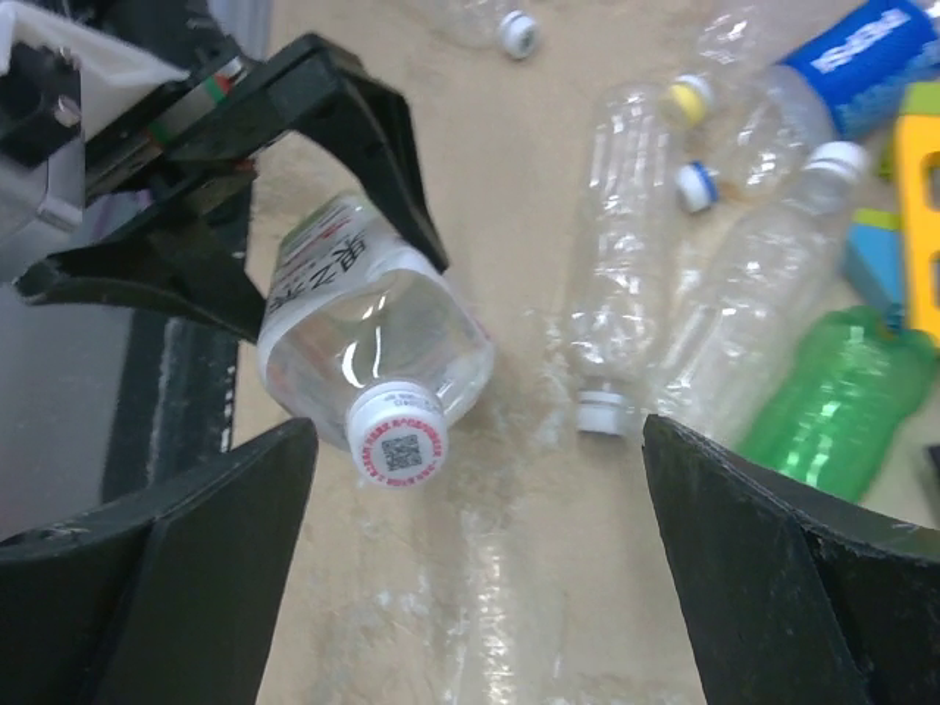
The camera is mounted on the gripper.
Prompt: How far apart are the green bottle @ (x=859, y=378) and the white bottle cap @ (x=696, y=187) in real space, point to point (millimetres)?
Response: 158 mm.

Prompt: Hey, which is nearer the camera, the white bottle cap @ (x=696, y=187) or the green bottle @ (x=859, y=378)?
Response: The green bottle.

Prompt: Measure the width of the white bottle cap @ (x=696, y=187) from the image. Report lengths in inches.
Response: 0.9 in.

